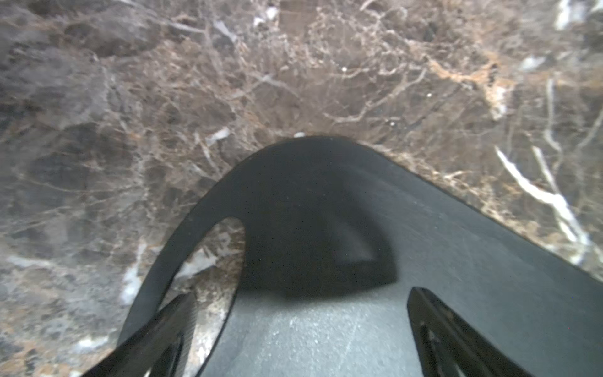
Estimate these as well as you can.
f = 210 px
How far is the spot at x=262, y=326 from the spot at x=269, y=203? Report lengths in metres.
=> They're about 0.055 m apart.
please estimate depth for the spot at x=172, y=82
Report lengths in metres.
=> Maybe 0.093 m.
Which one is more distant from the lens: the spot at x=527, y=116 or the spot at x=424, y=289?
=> The spot at x=527, y=116 is deeper.
